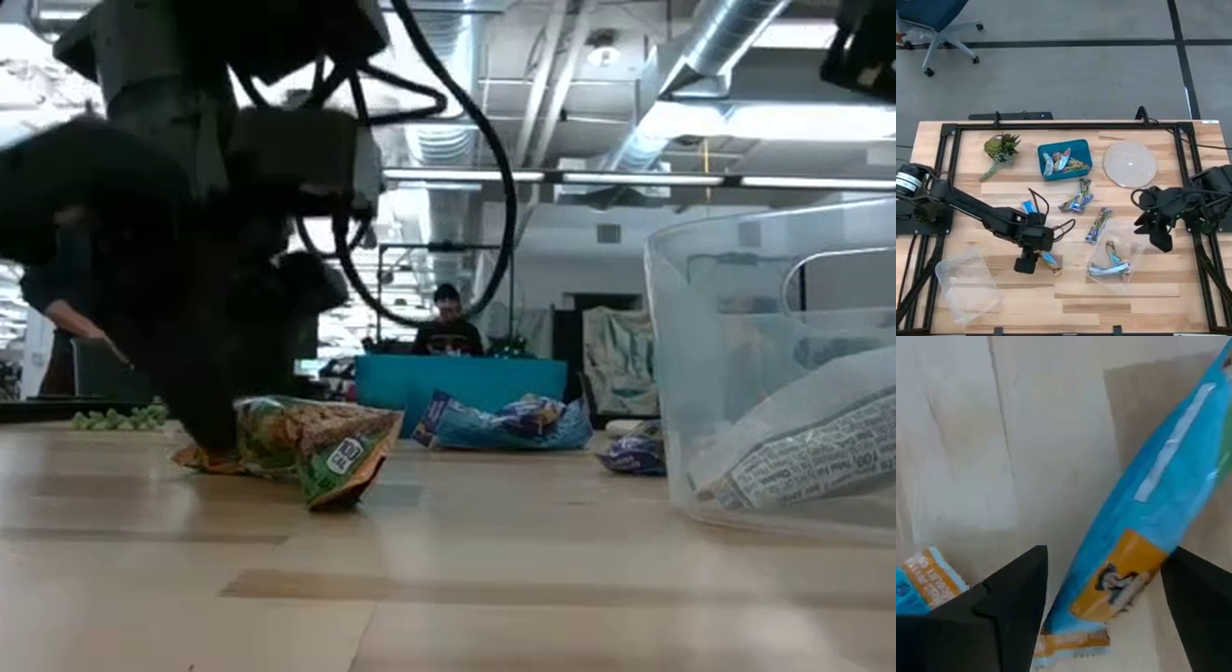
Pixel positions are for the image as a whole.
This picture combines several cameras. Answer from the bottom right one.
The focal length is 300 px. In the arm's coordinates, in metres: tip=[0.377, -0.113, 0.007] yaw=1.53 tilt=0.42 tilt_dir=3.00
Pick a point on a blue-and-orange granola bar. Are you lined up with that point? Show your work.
Blue-and-orange granola bar: pixel (1170, 484)
Going straight down, the gripper lands at: (1107, 559)
Error right in the image ≈ 0.017 m
Error up in the image ≈ 0.025 m
Image right, in the arm's axes = (cos(yaw), sin(yaw)) = (cos(1.53), sin(1.53)) = (0.041, 0.999)
Image up, in the arm's axes = (-sin(yaw), cos(yaw)) = (-0.999, 0.041)
Move = error right · image right + error up · image up = 0.017 · (0.041, 0.999) + 0.025 · (-0.999, 0.041) = (-0.024, 0.018) m
New position = tip + move = (0.377, -0.113) + (-0.024, 0.018) = (0.353, -0.095) m
Length of the move = √((-0.024)² + 0.018²) = 0.030 m
Lined up (within 0.02 m)? 0.030 ≥ 0.02, so no
